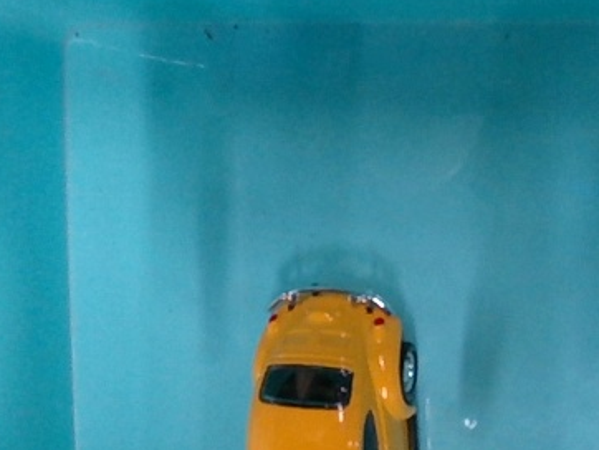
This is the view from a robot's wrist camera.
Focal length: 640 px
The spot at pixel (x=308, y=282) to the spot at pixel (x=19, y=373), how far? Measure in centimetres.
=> roughly 11.1 centimetres
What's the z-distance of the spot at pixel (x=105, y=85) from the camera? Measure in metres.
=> roughly 0.225 metres
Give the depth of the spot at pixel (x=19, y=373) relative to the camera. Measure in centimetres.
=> roughly 22.6 centimetres
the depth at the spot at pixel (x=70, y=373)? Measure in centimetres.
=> roughly 24.6 centimetres
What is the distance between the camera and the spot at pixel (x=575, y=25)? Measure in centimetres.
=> roughly 16.0 centimetres
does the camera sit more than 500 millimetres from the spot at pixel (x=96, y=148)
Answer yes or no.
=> no
